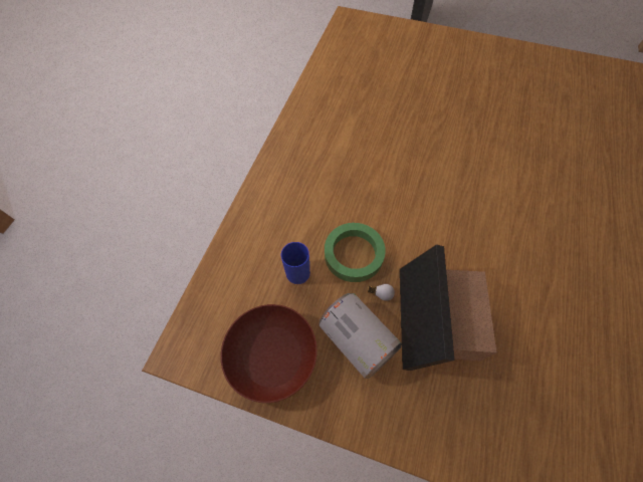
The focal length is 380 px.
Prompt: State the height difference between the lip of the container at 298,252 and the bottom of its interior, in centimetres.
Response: 7

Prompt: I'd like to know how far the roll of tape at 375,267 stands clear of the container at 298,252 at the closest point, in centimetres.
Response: 3

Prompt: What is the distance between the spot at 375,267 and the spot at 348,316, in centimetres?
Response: 12

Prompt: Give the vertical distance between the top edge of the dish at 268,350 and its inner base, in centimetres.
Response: 4

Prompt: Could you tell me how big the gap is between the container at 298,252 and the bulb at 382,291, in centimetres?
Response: 10

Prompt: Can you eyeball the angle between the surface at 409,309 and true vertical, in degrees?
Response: 22

